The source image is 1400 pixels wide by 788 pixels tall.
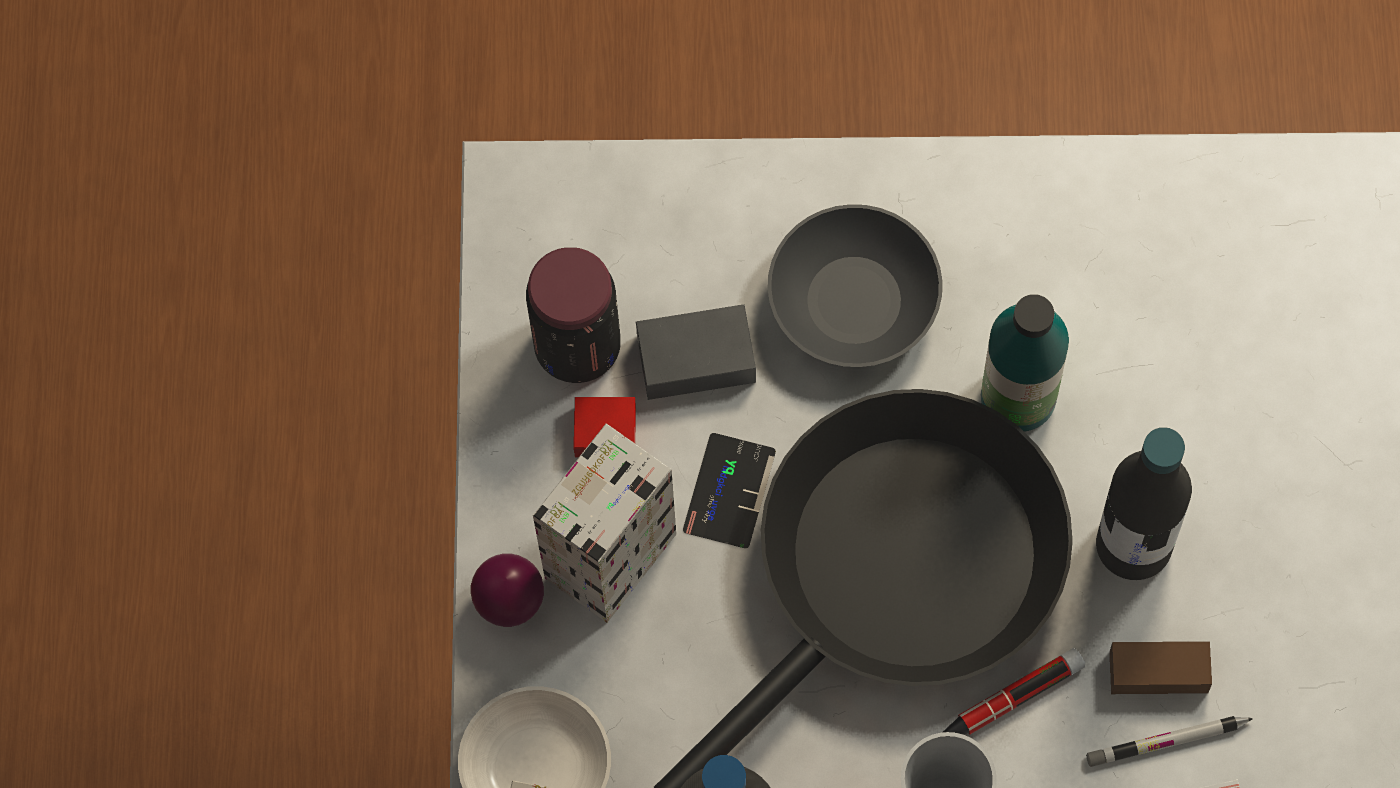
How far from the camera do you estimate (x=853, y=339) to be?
2965mm

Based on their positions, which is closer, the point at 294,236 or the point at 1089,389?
the point at 1089,389

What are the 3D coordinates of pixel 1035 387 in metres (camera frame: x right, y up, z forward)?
(0.256, 0.005, 2.845)

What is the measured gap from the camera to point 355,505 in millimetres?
3853

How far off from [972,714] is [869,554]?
153mm

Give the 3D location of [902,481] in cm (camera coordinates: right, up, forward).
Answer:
(15.9, -6.9, 292.4)

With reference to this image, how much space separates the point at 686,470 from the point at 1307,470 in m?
0.49

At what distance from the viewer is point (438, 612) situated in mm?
3812

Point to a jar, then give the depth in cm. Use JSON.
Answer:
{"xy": [573, 315], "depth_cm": 284.1}

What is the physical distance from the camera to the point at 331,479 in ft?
12.67

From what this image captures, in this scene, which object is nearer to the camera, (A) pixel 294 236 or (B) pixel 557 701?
(B) pixel 557 701

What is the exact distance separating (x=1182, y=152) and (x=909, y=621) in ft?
1.50

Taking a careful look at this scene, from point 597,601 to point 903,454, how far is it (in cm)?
27.5

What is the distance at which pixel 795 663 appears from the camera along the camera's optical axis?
282.9 cm

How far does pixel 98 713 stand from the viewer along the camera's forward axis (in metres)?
3.78

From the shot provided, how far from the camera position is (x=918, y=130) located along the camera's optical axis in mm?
3986

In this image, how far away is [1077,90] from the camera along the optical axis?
13.119 feet

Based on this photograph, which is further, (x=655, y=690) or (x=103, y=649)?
(x=103, y=649)
